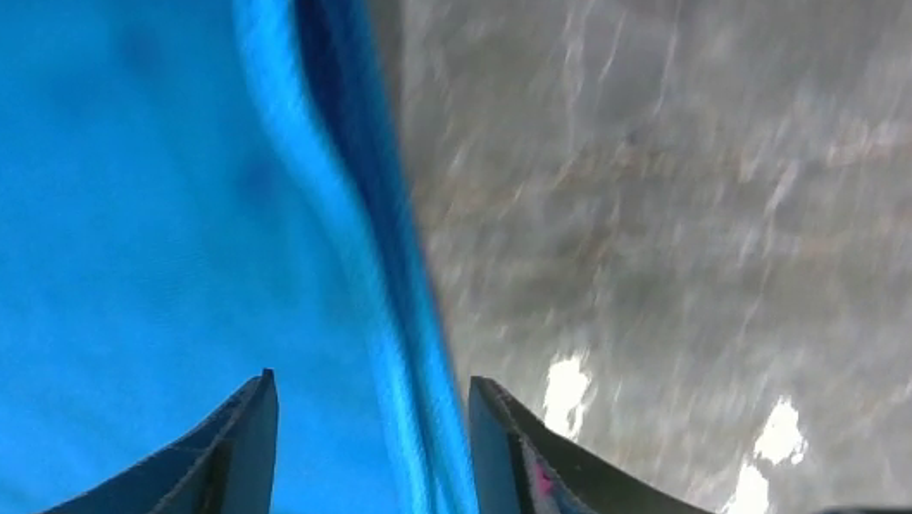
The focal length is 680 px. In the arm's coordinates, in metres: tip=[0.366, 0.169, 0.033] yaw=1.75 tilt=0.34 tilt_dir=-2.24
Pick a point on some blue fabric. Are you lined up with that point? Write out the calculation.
Blue fabric: pixel (118, 185)
Going straight down, the gripper lands at: (390, 342)
Error right in the picture ~ -0.065 m
Error up in the picture ~ 0.035 m
Picture right, in the arm's axes = (cos(yaw), sin(yaw)) = (cos(1.75), sin(1.75)) = (-0.178, 0.984)
Picture up, in the arm's axes = (-sin(yaw), cos(yaw)) = (-0.984, -0.178)
Move = error right * picture right + error up * picture up = -0.065 * (-0.178, 0.984) + 0.035 * (-0.984, -0.178) = (-0.023, -0.070) m
Goal = tip + move = (0.366, 0.169) + (-0.023, -0.070) = (0.343, 0.099) m
Length of the move = sqrt((-0.023)**2 + (-0.070)**2) = 0.074 m
Lined up (within 0.02 m)? 0.074 >= 0.02, so no
